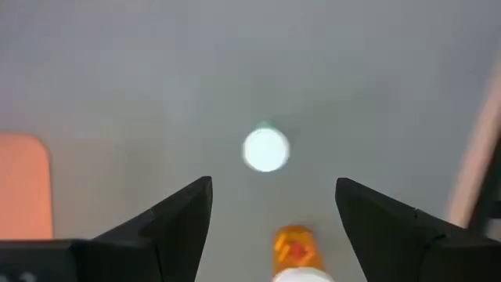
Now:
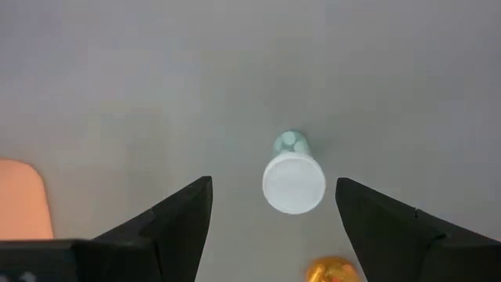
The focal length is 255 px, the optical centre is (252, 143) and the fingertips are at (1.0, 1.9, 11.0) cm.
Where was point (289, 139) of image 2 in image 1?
[265, 126]
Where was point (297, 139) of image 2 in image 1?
[273, 126]
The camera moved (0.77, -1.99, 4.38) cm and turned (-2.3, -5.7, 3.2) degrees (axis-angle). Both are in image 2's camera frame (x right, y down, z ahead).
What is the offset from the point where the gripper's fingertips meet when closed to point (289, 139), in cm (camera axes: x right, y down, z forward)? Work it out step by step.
Match in image 1: (265, 126)
Lens distortion: small
With the camera's turn undone = (265, 126) rotated by (2.3, 5.7, -3.2) degrees = (289, 114)
Disparity in y = 114 - 139 = -25 px
Pixels from centre = 114 - 143 = -29 px
Depth = (focal length × move down - pixels from centre × move ahead) / disparity = (255 × (-1.99) - (-29) × 4.38) / (-25) = (-507.45 - (-127.02)) / (-25) = -380.43 / (-25) = 15.2 cm
Right of the camera = (x - centre x) × depth / focal length = (289 - 252) × 15.2 / 255 = 2.2 cm
Down from the camera = (y - centre y) × depth / focal length = (139 - 143) × 15.2 / 255 = -0.2 cm
Offset = (right, down, depth) - fingertips = (2.2, -0.2, 15.2) - (1.0, 1.9, 11.0) = (1.2, -2.1, 4.2) cm
Would the fingertips close on that exact spot? no
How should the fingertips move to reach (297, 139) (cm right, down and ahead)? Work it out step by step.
Match in image 1: (273, 126)
Lens distortion: small
With the camera's turn undone = (273, 126) rotated by (2.3, 5.7, -3.2) degrees = (298, 114)
Disparity in y = 114 - 139 = -25 px
Pixels from centre = 114 - 143 = -29 px
Depth = (focal length × move down - pixels from centre × move ahead) / disparity = (255 × (-1.99) - (-29) × 4.38) / (-25) = (-507.45 - (-127.02)) / (-25) = -380.43 / (-25) = 15.2 cm
Right of the camera = (x - centre x) × depth / focal length = (297 - 252) × 15.2 / 255 = 2.7 cm
Down from the camera = (y - centre y) × depth / focal length = (139 - 143) × 15.2 / 255 = -0.2 cm
Offset = (right, down, depth) - fingertips = (2.7, -0.2, 15.2) - (1.0, 1.9, 11.0) = (1.7, -2.1, 4.2) cm
Would the fingertips close on that exact spot? no
